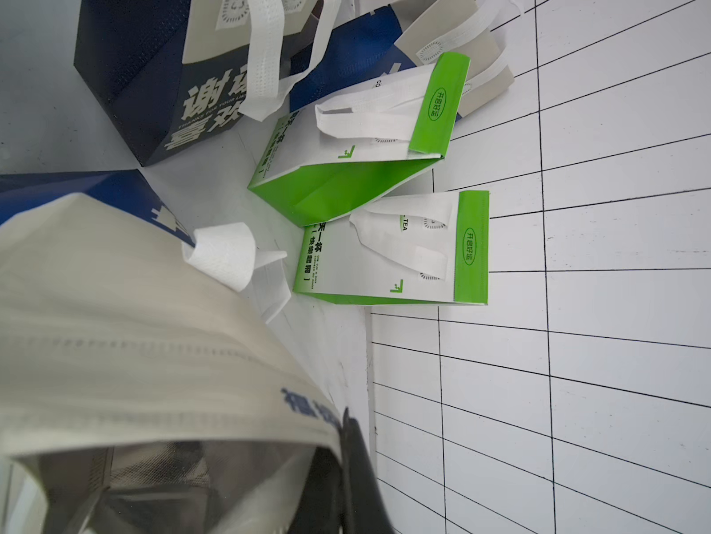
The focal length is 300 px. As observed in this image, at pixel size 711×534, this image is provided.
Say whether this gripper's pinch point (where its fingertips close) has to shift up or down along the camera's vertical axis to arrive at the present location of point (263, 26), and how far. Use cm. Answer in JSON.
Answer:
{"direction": "up", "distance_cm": 18.1}

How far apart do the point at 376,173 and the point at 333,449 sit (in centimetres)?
27.6

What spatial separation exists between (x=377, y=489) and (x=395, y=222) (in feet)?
1.022

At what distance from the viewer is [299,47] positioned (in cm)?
23.9

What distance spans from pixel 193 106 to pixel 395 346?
1.597 ft

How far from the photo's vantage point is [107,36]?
22.0 centimetres

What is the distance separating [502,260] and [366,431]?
0.390 metres

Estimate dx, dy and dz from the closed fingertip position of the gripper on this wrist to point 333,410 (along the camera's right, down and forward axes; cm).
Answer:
(-0.2, -0.9, -0.3)

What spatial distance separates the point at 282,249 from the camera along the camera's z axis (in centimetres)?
45.1

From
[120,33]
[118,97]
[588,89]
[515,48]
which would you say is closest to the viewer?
[120,33]

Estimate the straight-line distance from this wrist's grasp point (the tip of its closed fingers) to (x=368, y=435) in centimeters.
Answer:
56.1

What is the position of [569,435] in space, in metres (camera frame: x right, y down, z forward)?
(0.282, 0.207, 0.409)

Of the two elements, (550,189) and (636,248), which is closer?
(636,248)

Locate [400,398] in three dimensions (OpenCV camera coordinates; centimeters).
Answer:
(8.5, 23.4, 57.7)

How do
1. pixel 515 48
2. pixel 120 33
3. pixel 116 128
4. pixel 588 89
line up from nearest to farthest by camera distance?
1. pixel 120 33
2. pixel 116 128
3. pixel 588 89
4. pixel 515 48

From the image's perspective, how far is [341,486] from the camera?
6.7cm

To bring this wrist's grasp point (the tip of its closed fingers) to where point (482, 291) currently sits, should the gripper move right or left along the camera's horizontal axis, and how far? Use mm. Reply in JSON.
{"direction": "right", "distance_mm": 134}

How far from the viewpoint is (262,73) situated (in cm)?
19.8

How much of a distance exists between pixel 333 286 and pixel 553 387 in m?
0.326

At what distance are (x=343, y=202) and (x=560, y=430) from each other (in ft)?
1.333

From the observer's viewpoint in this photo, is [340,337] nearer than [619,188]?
No

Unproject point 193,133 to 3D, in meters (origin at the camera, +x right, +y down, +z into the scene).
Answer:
(-0.167, -0.128, 0.297)

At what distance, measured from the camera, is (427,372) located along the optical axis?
542 millimetres

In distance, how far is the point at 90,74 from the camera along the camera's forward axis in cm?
26.1

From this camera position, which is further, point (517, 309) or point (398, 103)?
point (517, 309)

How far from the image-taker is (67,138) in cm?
27.0

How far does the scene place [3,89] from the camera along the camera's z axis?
0.239 metres
